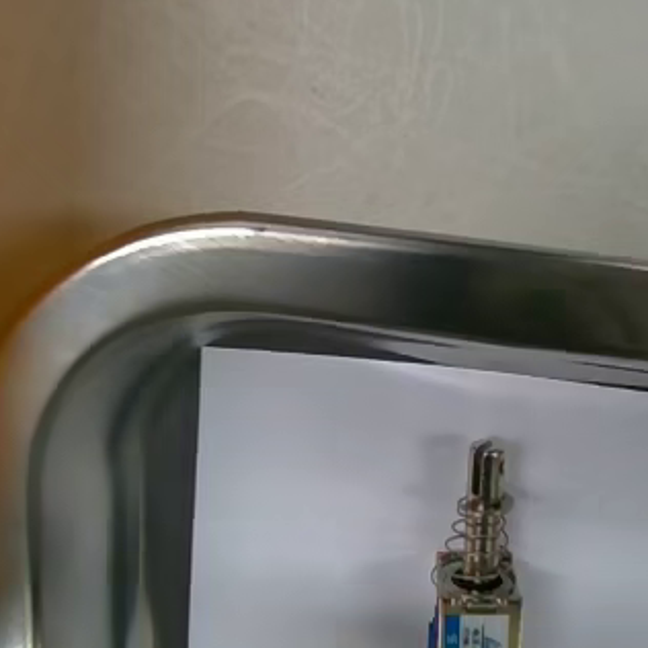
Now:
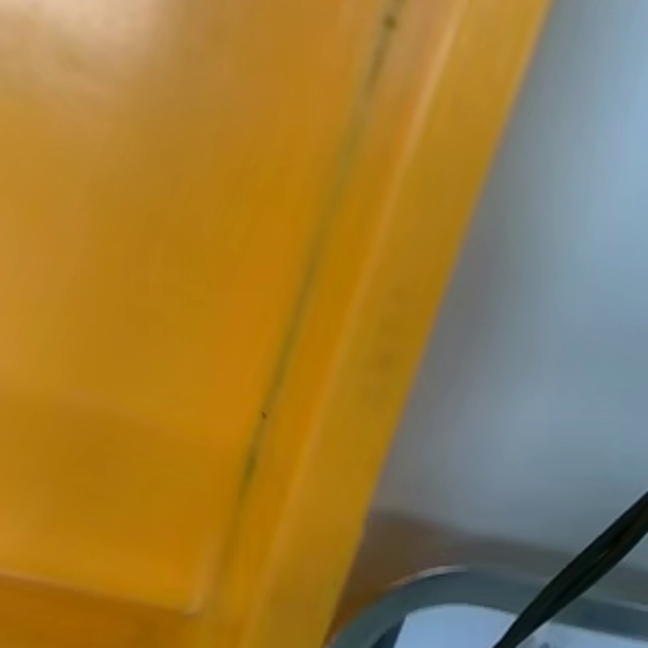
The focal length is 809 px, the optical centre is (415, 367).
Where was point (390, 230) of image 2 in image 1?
out of view
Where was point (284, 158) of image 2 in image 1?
out of view
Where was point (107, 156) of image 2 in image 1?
out of view
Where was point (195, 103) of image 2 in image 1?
out of view
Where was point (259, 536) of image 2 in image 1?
out of view
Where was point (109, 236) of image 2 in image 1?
out of view
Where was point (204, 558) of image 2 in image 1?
out of view
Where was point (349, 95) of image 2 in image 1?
out of view
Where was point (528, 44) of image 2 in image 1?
out of view
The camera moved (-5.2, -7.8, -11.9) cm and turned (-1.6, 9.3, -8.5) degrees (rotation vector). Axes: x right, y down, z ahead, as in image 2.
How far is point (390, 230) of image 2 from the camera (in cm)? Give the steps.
Match in image 1: out of view, so can't triangulate
Estimated depth: about 14.3 cm
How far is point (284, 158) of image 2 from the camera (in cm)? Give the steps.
Match in image 1: out of view, so can't triangulate
Estimated depth: about 20.1 cm
